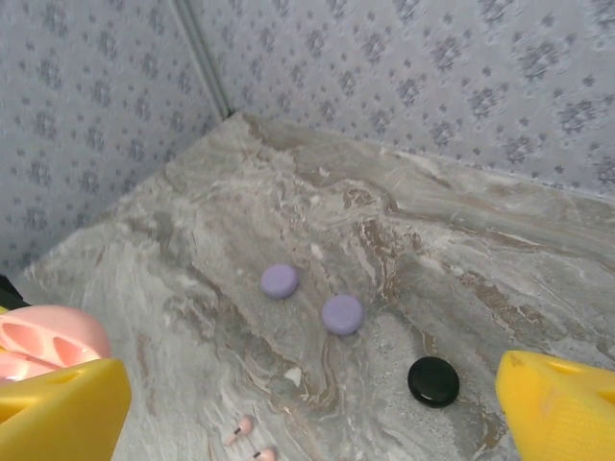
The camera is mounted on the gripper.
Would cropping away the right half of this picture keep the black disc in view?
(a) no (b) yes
(a)
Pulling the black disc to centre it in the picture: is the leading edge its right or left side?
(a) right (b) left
(b)
